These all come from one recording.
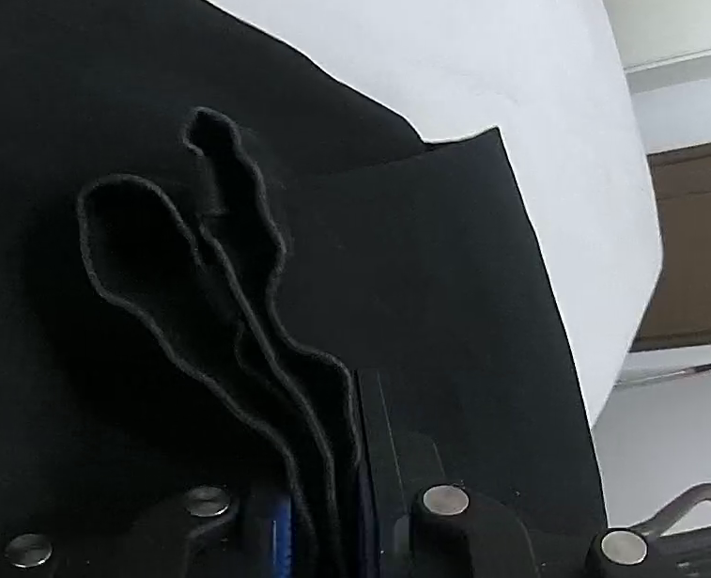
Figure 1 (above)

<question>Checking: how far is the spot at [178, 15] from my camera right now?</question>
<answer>13.6 centimeters</answer>
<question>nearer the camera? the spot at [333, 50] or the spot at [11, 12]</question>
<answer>the spot at [11, 12]</answer>
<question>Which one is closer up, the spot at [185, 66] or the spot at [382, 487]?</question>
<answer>the spot at [382, 487]</answer>
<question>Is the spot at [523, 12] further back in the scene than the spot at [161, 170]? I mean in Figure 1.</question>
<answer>yes</answer>
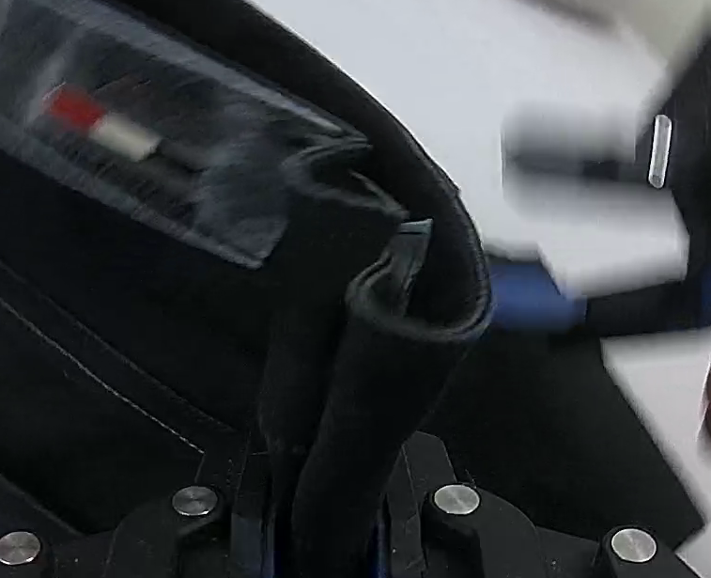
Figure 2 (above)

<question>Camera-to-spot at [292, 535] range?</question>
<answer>8.4 centimeters</answer>
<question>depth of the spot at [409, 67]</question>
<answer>56.0 centimeters</answer>
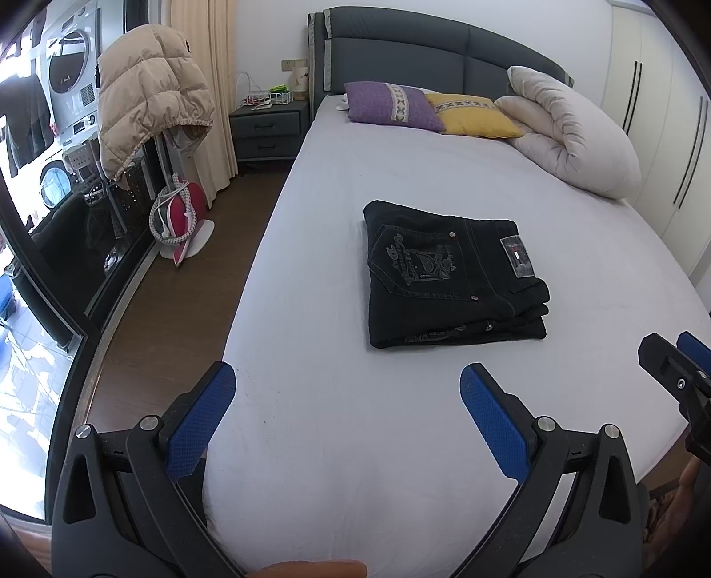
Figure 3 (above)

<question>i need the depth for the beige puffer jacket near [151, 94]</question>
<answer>53.7 centimeters</answer>
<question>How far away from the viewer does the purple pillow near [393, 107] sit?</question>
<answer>82.8 centimeters</answer>
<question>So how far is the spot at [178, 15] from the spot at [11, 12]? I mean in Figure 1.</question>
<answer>4.7 centimeters</answer>
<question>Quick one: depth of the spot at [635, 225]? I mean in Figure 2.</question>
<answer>52.4 centimeters</answer>
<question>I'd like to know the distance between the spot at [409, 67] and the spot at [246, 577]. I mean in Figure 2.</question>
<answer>55.7 centimeters</answer>
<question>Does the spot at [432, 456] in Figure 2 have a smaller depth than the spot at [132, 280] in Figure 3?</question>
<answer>yes</answer>
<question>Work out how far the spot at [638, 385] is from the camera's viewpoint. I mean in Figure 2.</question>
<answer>37.7 centimeters</answer>
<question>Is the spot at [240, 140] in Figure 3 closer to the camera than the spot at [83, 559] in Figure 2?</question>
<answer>no</answer>
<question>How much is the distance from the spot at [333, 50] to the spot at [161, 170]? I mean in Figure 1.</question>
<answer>10.8 centimeters</answer>
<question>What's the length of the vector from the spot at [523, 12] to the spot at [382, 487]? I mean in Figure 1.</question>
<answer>44.9 centimeters</answer>
